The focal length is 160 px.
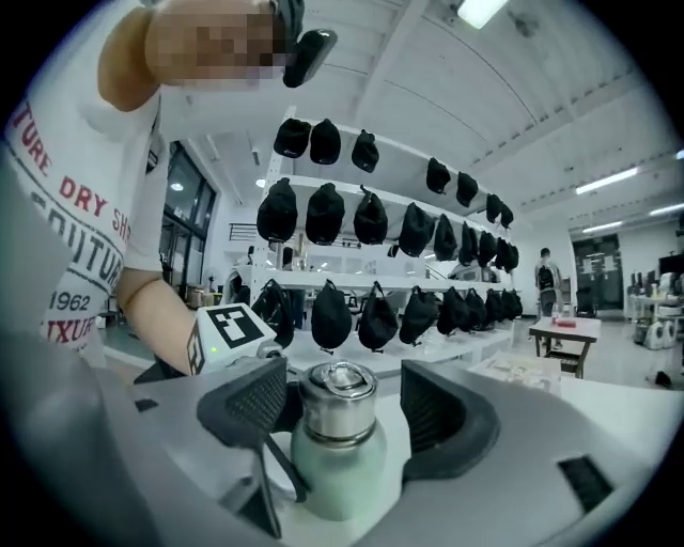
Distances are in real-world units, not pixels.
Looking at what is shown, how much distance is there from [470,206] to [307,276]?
1786 millimetres

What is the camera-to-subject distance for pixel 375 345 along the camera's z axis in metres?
0.611

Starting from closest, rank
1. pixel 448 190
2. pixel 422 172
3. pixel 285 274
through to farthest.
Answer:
1. pixel 285 274
2. pixel 422 172
3. pixel 448 190

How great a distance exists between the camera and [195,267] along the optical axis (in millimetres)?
4137

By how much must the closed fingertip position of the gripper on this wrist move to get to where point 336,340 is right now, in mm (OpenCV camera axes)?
(-16, 160, 438)

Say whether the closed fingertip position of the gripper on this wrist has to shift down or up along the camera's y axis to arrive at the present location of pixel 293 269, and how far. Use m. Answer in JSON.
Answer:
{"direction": "up", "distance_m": 0.090}

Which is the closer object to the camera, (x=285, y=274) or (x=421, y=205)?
(x=285, y=274)

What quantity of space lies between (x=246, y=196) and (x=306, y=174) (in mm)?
6167

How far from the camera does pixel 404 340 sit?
0.693 metres

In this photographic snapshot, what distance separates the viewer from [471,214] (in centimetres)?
146.7

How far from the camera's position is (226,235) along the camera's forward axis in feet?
17.364

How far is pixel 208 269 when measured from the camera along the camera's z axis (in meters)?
4.583

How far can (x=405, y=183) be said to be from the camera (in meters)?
1.147

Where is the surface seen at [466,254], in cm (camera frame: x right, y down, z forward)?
(72.8, -14.5, 80.9)

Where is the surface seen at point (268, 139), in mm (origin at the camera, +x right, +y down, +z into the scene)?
(-1795, -3412, 2999)

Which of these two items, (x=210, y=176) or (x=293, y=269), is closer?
(x=293, y=269)

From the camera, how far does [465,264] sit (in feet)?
2.749

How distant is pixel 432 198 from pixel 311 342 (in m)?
1.576

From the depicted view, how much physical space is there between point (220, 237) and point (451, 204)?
6743mm

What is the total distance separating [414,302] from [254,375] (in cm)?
68.0

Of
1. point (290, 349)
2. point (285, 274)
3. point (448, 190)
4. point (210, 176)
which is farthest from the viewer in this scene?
point (210, 176)

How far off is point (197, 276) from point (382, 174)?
604.5 centimetres

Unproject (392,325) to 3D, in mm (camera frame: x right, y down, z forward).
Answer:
(198, 181, 610)

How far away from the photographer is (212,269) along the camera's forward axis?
4.652 metres

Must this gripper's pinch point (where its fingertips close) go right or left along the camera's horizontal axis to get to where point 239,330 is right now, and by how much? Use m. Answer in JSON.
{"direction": "left", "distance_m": 0.098}

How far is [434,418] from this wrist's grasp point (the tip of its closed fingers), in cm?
7.2
